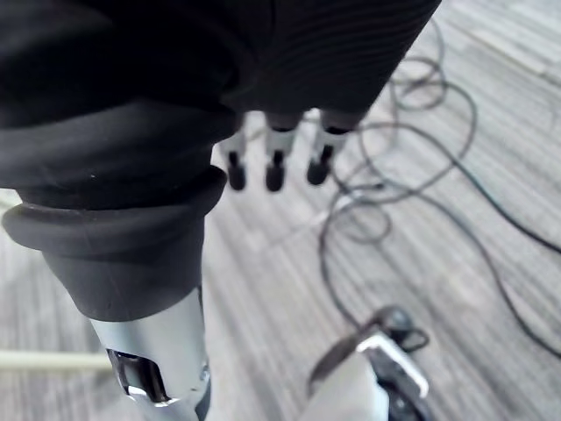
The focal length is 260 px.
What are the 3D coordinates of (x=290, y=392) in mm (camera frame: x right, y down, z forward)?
(30, 289, 446)

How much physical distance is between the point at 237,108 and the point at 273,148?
8.1 cm

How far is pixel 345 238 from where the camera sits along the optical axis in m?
0.507

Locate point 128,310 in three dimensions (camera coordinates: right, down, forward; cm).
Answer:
(-4.0, 2.5, 7.3)

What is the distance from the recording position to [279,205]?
59.2cm

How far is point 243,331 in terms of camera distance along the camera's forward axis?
1.690ft

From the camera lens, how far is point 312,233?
0.536 m

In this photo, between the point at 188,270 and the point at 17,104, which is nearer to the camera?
the point at 17,104

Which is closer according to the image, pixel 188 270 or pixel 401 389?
pixel 188 270

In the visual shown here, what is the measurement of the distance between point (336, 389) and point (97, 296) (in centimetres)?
32.8

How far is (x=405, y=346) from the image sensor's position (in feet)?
1.354

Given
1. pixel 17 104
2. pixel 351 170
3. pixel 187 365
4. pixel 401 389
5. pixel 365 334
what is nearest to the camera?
pixel 17 104

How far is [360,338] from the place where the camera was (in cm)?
43.7

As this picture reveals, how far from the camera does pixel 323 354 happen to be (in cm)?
44.8

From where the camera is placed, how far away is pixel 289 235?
55.5 cm

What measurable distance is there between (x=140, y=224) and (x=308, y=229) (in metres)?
0.499

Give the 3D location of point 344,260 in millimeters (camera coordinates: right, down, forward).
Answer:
(134, 73, 493)

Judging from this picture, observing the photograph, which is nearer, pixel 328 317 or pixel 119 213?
pixel 119 213

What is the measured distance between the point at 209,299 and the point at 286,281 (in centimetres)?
17.7

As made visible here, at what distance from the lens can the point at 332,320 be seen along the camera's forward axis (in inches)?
18.19

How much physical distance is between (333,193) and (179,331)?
499 millimetres

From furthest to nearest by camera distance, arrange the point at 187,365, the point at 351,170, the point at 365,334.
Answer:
the point at 351,170, the point at 365,334, the point at 187,365
